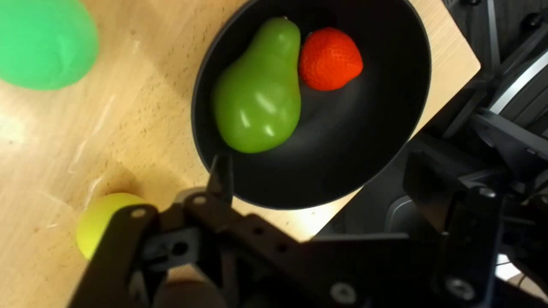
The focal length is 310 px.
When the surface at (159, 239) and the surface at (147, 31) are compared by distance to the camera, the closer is the surface at (159, 239).
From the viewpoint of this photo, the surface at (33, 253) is 11.1 inches away.
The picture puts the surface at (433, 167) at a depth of 5.5 inches.
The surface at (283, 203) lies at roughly 9.7 inches from the camera.
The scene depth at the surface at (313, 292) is 2.7 inches.
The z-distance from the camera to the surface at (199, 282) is 13.9 inches.
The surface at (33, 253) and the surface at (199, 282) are 6.3 inches apart.
